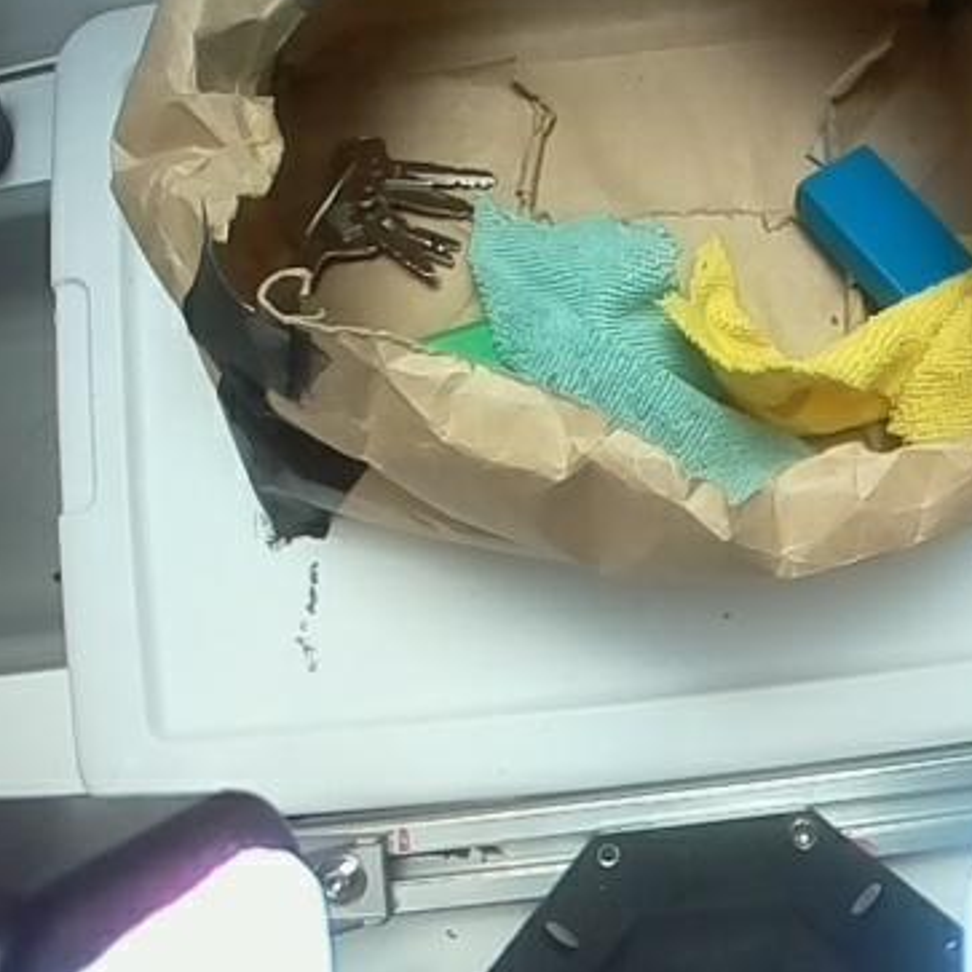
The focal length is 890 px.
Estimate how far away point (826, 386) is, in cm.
24.4
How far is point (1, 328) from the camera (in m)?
0.324
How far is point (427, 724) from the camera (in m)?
0.280
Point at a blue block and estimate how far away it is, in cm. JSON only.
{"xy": [868, 220], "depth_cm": 27.8}
